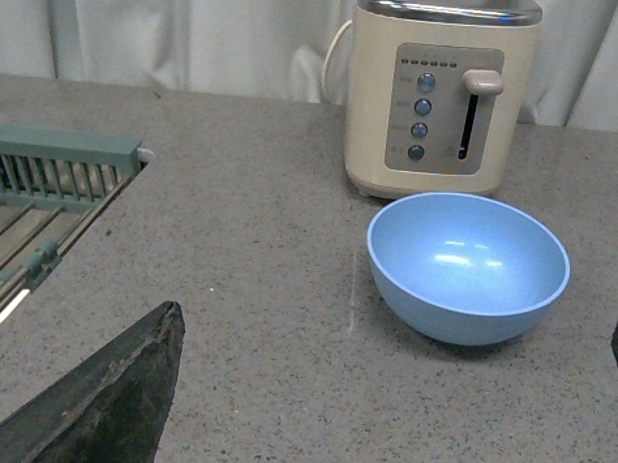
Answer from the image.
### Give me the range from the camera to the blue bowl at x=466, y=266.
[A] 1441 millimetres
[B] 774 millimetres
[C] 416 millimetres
[C] 416 millimetres

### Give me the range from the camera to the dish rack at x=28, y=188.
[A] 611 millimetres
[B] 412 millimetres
[A] 611 millimetres

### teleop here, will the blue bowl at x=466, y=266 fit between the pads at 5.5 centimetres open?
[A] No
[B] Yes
[A] No

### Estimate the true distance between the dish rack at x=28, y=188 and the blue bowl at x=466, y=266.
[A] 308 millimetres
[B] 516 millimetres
[B] 516 millimetres

